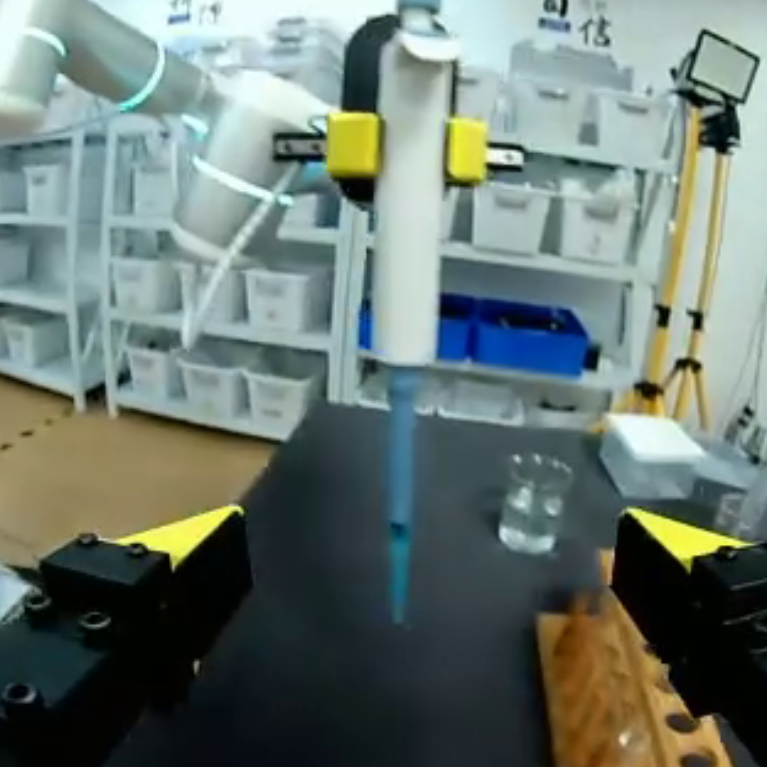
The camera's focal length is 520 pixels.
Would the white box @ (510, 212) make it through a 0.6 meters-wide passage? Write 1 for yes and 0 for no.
1

